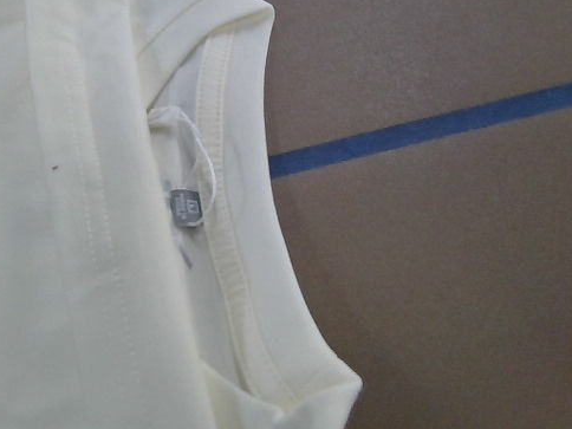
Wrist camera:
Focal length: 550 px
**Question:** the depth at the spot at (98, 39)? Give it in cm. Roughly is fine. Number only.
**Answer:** 22

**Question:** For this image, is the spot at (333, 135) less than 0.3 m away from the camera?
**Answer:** yes

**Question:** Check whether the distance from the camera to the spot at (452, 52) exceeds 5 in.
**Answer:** yes

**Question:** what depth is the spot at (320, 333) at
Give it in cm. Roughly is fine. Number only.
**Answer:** 19

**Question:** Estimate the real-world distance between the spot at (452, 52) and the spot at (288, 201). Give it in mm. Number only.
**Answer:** 95

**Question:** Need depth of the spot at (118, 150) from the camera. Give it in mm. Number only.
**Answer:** 205

